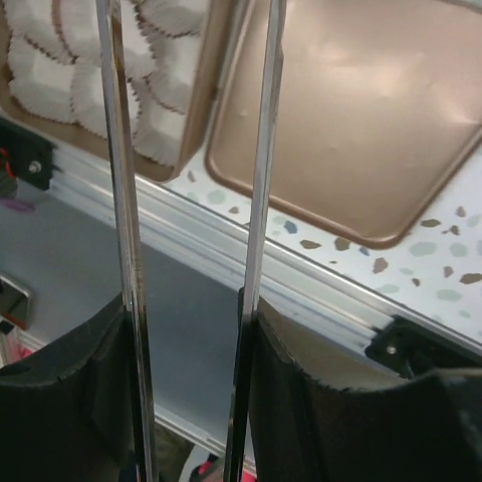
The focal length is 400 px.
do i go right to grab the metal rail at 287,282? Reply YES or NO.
YES
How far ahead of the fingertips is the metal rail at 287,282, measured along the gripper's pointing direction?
16.2 cm
